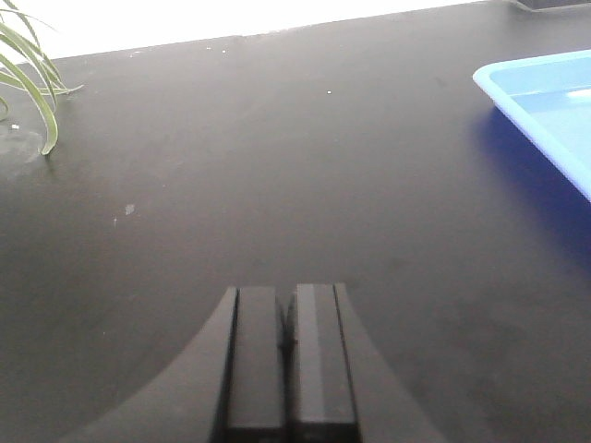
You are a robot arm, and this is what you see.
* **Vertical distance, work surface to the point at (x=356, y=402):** 146 millimeters
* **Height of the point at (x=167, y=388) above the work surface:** 151 millimeters
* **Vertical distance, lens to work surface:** 216 millimeters
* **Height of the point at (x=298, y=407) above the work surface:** 145 millimeters
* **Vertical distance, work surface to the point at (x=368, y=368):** 143 millimeters
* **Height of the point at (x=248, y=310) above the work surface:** 138 millimeters
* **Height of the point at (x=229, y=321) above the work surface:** 141 millimeters
